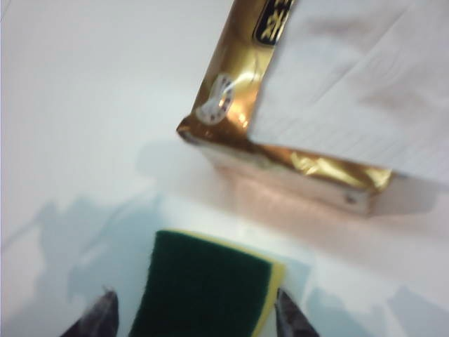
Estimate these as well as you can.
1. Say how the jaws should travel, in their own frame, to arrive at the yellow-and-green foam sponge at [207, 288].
left: 2 mm, down: 52 mm and forward: 42 mm
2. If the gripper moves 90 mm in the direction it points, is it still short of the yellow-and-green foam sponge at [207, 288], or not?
no
